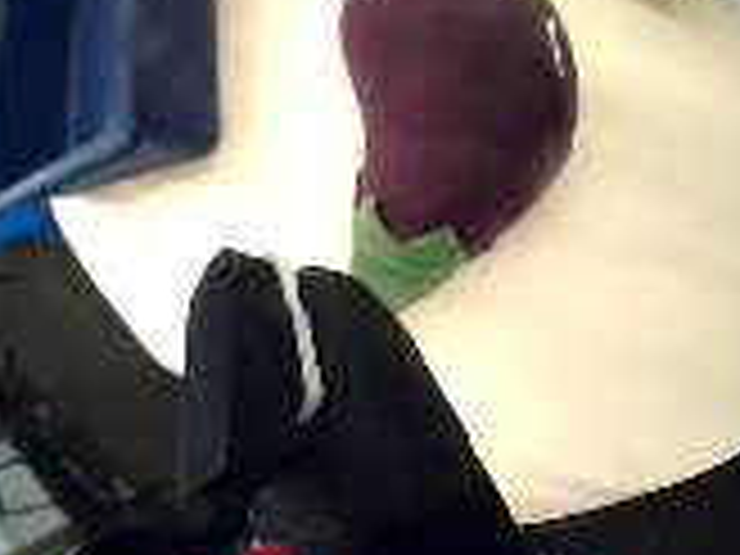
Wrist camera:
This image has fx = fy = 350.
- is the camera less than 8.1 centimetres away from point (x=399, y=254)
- no
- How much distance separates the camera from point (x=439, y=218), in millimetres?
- 168 millimetres
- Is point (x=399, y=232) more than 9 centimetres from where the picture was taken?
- yes
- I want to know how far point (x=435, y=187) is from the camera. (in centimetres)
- 15.9 centimetres
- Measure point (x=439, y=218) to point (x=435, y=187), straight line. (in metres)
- 0.015 metres
